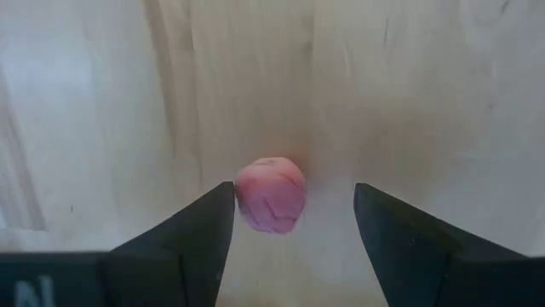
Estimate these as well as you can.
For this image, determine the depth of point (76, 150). ~127 millimetres.
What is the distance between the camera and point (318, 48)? ~101 millimetres.
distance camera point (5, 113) ~128 millimetres.
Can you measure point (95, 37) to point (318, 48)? ~91 millimetres.
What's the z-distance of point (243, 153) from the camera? ~115 millimetres.
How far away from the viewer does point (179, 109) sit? ~115 millimetres.
